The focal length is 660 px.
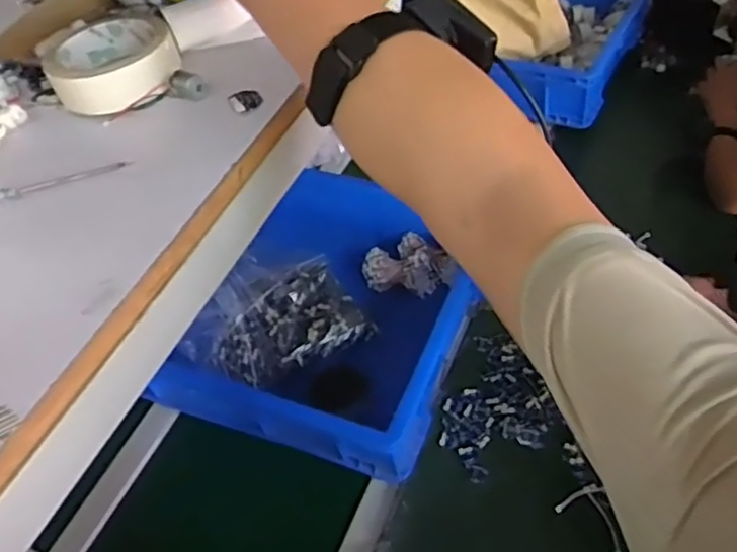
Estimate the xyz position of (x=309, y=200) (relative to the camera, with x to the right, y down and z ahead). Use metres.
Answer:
(-0.091, -0.117, 1.029)

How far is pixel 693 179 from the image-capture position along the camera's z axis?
1119mm

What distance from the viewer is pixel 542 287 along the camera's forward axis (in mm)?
300

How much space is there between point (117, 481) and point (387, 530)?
1.262ft

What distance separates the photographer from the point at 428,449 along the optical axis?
2.803 feet

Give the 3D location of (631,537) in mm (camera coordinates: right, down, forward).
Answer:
(128, 128, 313)

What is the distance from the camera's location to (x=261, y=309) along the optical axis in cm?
97.5

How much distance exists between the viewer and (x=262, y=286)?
99.0 cm

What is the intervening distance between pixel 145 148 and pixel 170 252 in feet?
0.36

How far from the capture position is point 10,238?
1.430 ft

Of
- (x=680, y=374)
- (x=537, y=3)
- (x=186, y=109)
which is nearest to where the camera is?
(x=680, y=374)

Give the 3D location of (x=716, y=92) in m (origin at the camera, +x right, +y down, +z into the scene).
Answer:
(0.641, -0.339, 1.175)

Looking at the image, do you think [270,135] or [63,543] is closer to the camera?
[270,135]

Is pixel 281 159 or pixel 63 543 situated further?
pixel 63 543

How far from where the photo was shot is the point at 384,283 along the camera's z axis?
1038mm

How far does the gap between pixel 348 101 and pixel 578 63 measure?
1.02 meters

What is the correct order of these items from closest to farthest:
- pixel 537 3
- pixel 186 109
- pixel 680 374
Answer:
pixel 680 374 < pixel 186 109 < pixel 537 3

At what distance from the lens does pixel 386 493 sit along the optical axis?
2.727 feet

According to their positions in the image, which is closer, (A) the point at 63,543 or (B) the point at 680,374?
(B) the point at 680,374

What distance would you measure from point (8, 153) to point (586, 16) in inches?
47.55

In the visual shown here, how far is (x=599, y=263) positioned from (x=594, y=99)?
38.70 inches

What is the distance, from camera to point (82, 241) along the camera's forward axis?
17.00 inches

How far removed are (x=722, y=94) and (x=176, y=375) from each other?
1054mm
